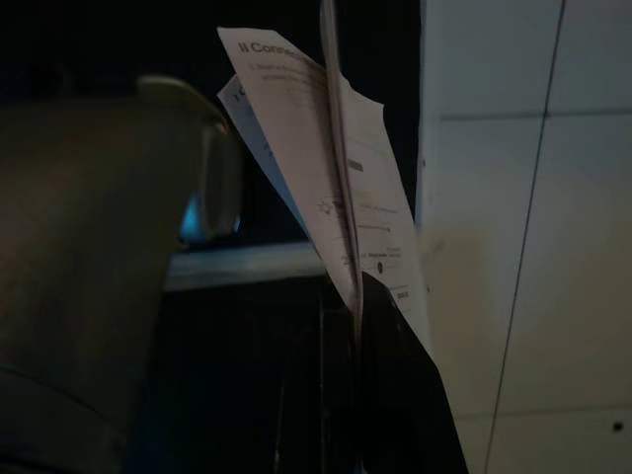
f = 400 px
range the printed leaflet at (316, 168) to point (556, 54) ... 24 inches
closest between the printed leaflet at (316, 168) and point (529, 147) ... the printed leaflet at (316, 168)
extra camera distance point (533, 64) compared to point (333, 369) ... 19 inches
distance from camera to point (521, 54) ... 22 inches
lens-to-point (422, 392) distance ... 3 inches
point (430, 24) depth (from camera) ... 21 inches
